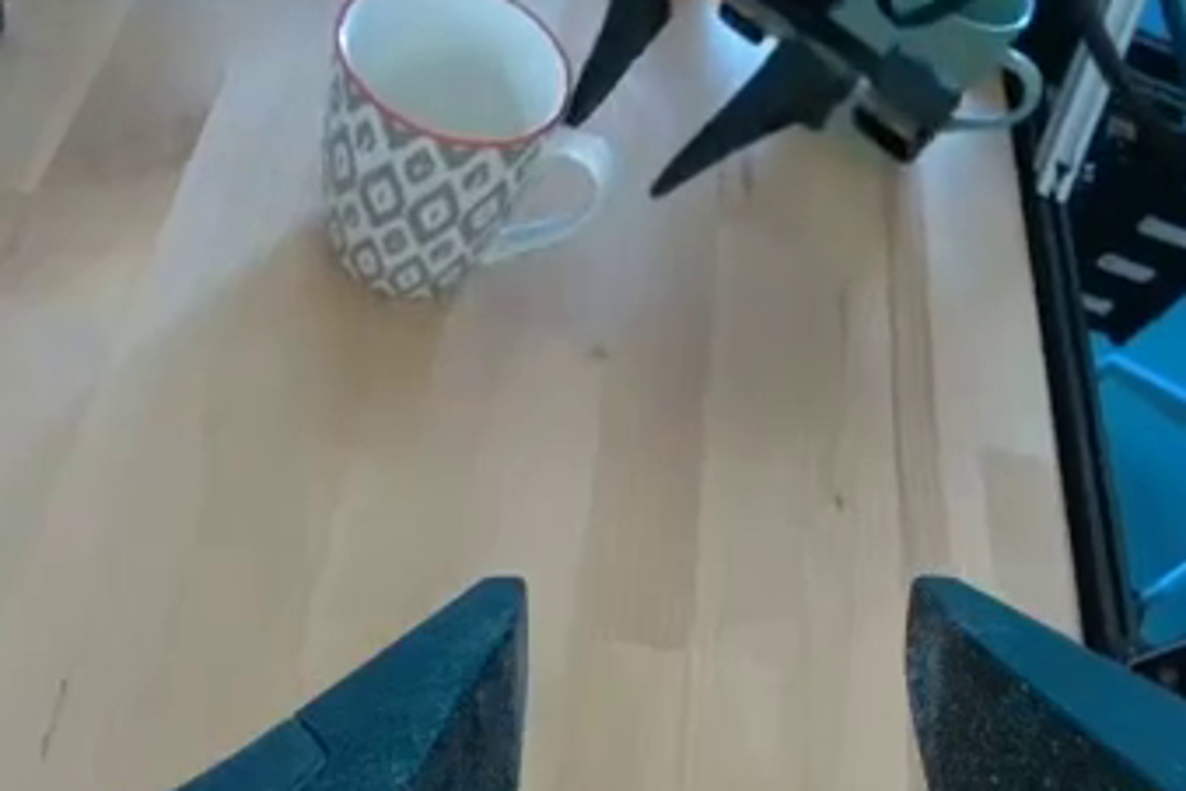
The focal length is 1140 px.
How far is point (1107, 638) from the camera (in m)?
0.507
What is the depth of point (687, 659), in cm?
43.3
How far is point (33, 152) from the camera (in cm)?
44.5
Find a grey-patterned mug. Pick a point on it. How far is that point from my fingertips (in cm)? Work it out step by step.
Where the fingertips would meet: pixel (713, 620), depth ≈ 11.0 cm
Grey-patterned mug: pixel (414, 127), depth ≈ 38.0 cm
Forward = object depth - fingertip depth = 38.0 - 11.0 = 27.0 cm
Right of the fingertips ≈ -7.5 cm
Down from the fingertips ≈ -11.8 cm
Distance = sqrt(forward^2 + right^2 + down^2) = sqrt(27.0^2 + (-7.5)^2 + (-11.8)^2) = 30.4 cm
